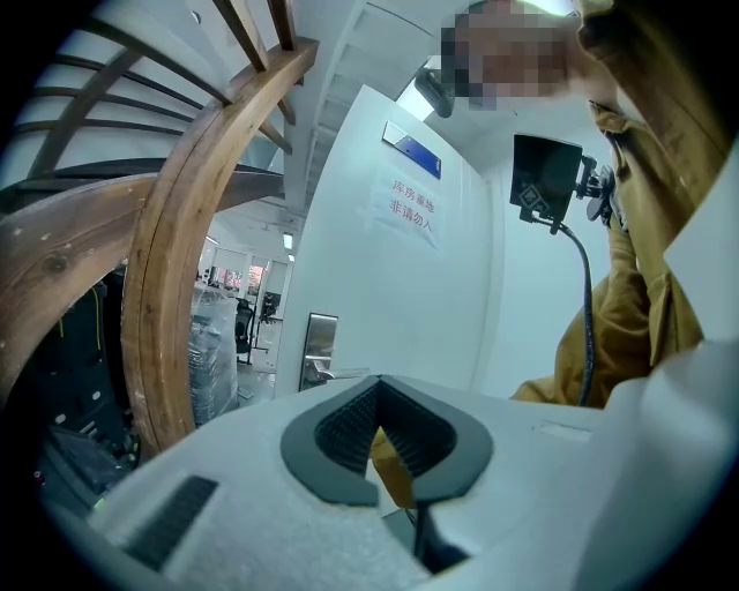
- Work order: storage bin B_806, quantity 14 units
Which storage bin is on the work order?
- Bin B_806
- In three-dimensional space, how far apart are the surface at 293,372 and the printed notice located at 412,212? Use metres. Return JSON.
- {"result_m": 0.584}
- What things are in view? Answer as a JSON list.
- ["gripper", "door", "blue sign", "paper notice", "wooden frame", "plastic-wrapped stack", "office chair", "person", "black device on a mount", "cable", "ceiling light"]
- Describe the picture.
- A fisheye view past a dark gripper shows a white door with a blue sign and a red-lettered notice, a wooden frame on the left, and a person in a mustard-brown jacket on the right.
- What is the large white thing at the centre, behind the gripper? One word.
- Door
